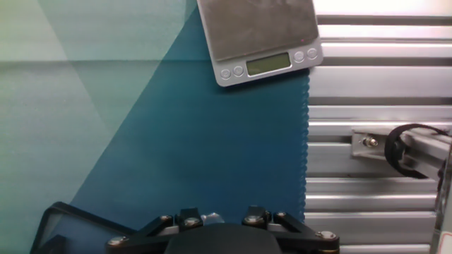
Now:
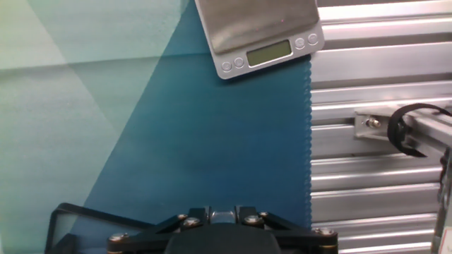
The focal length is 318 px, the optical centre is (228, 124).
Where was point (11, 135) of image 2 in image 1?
[4, 128]
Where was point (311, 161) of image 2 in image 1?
[306, 179]
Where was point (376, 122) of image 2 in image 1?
[373, 141]
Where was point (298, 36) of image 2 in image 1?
[297, 49]
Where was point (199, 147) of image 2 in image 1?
[192, 155]
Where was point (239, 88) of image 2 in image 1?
[237, 97]
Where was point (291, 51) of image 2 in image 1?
[290, 64]
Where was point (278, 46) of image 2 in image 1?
[277, 58]
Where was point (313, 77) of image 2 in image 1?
[311, 92]
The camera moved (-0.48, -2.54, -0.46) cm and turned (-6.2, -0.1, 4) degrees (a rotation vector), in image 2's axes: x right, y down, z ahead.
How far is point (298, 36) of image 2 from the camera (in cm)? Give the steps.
Same point in image 1: (297, 49)
Lens distortion: small
With the camera's turn undone = (297, 49) rotated by (6.2, 0.1, -4) degrees = (293, 7)
Parallax in y = 7 - 36 = -29 px
Pixels from centre = 7 - 124 = -117 px
Depth = (focal length * move down - pixels from centre * move ahead) / parallax = (318 * (-2.54) - (-117) * (-0.46)) / (-29) = (-807.72 - 53.82) / (-29) = -861.54 / (-29) = 29.7 cm
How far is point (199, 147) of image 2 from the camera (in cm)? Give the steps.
Same point in image 1: (192, 155)
Lens distortion: small
With the camera's turn undone = (192, 155) rotated by (6.2, 0.1, -4) degrees = (194, 123)
Parallax in y = 123 - 147 = -24 px
Pixels from centre = 123 - 124 = -1 px
Depth = (focal length * move down - pixels from centre * move ahead) / parallax = (318 * (-2.54) - (-1) * (-0.46)) / (-24) = (-807.72 - 0.46) / (-24) = -808.18 / (-24) = 33.7 cm
